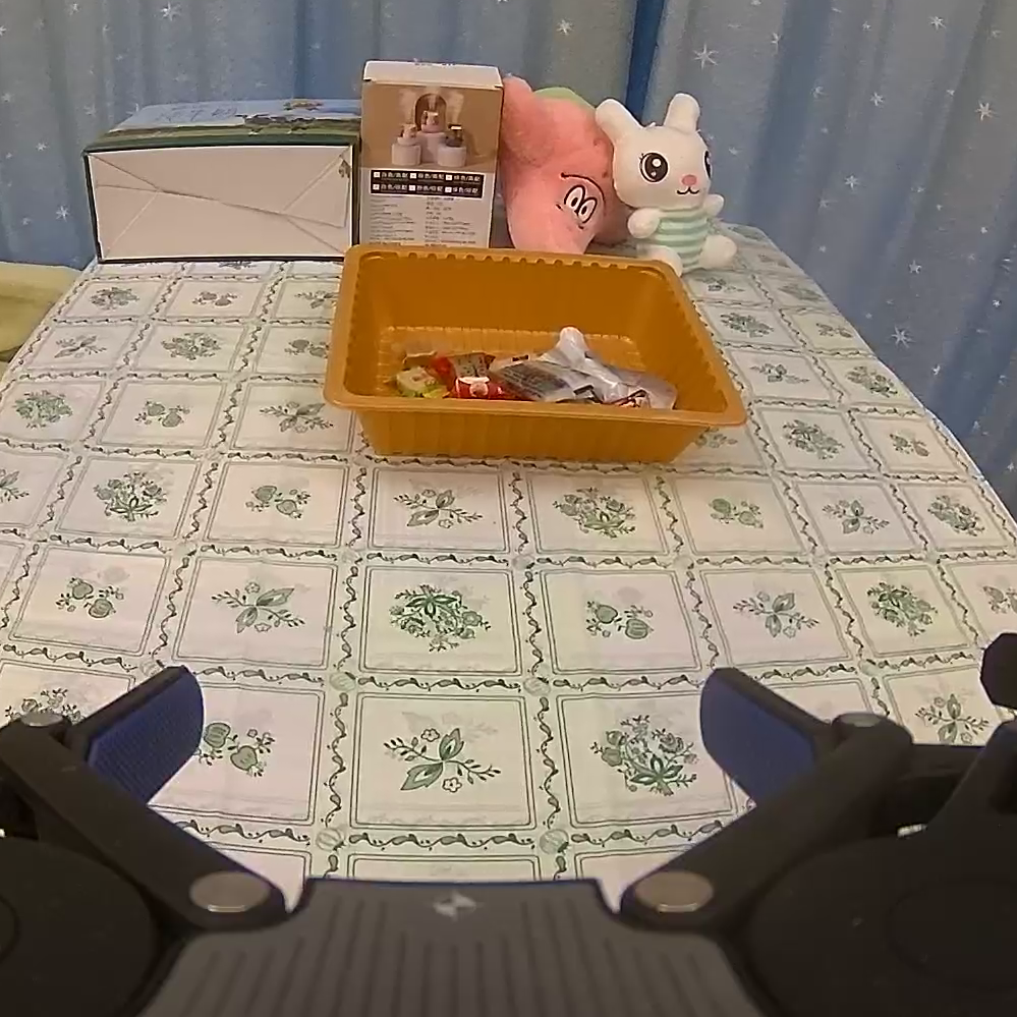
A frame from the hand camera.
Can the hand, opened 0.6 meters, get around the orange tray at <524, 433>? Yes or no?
yes

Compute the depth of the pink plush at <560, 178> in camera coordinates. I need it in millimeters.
707 millimeters

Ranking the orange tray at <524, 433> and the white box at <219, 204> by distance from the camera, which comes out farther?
the white box

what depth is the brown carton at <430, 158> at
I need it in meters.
0.679 meters

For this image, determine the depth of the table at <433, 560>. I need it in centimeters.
44.3 centimeters

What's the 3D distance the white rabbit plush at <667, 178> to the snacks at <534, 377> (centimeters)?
30.4 centimeters

